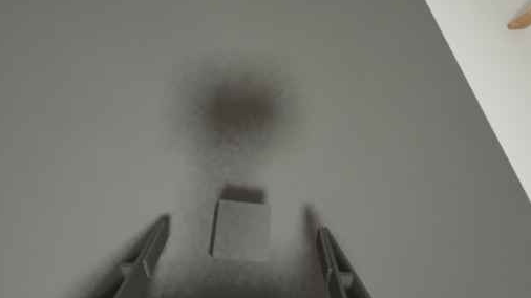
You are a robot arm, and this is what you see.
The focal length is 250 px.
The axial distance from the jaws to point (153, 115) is 4.7 cm.
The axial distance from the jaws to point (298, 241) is 1.4 cm.
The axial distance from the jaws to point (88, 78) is 5.4 cm.
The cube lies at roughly 11.8 cm from the camera.
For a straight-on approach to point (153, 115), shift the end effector 5.6 cm to the left and 4.4 cm up.
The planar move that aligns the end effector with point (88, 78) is 9.4 cm to the left and 6.5 cm up.
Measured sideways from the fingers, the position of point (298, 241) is 3.2 cm to the right.
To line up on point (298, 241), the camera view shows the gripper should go down.
